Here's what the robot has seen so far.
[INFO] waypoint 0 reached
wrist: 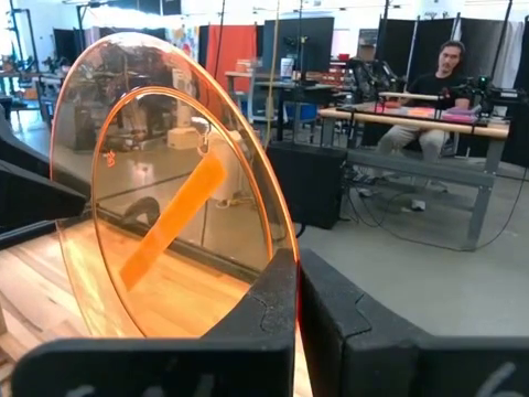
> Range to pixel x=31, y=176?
0.6 ft
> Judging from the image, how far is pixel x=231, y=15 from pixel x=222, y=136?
16.9 ft
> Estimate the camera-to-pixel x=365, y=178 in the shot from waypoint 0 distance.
10.3 ft
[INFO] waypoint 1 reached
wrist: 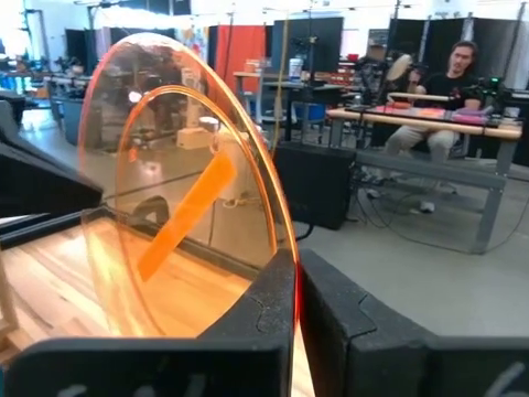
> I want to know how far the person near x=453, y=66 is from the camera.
10.0 ft
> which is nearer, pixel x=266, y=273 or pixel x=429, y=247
pixel x=266, y=273
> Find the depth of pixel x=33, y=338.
1.4 ft
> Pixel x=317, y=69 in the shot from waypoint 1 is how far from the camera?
10.0 ft
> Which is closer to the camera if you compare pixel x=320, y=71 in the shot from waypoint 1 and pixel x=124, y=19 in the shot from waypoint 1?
pixel x=320, y=71 in the shot from waypoint 1
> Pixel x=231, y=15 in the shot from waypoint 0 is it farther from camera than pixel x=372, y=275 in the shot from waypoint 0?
yep
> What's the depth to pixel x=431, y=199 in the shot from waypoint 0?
10.1 ft
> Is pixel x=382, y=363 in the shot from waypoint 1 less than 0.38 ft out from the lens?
yep
